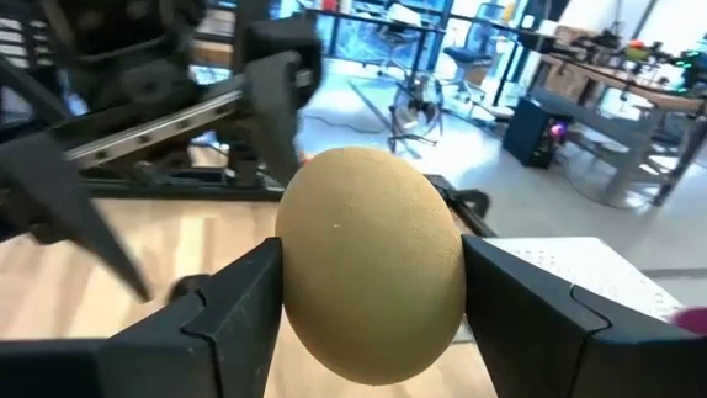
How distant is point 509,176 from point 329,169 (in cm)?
326.6

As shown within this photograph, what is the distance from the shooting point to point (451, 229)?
0.096 metres

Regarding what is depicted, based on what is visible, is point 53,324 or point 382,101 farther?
point 382,101

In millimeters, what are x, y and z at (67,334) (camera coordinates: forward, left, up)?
(364, 265, -126)

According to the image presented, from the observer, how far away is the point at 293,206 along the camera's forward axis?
98mm

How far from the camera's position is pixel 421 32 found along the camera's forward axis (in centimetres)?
461.4

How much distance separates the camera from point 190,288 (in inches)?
15.06

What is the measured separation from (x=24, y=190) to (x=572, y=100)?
4096 mm

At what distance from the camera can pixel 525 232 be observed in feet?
7.980

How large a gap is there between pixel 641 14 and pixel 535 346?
4617 mm

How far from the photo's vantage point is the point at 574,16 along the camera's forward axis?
12.333 ft

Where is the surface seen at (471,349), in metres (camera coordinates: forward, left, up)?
(0.451, -0.130, -0.166)

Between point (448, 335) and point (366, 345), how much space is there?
20 mm

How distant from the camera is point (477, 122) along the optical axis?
4.099 metres

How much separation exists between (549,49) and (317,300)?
4226mm

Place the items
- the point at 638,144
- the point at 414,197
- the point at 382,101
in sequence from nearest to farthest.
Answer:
the point at 414,197
the point at 638,144
the point at 382,101

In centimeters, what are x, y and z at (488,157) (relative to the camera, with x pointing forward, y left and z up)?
(341.8, -113.5, 35.5)

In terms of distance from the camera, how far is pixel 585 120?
3.168 meters

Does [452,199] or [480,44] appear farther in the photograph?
[480,44]

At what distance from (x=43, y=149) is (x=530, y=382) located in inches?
6.94

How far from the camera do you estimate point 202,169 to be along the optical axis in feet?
2.064

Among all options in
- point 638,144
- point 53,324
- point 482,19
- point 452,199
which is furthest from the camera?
point 482,19

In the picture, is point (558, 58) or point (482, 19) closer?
point (558, 58)
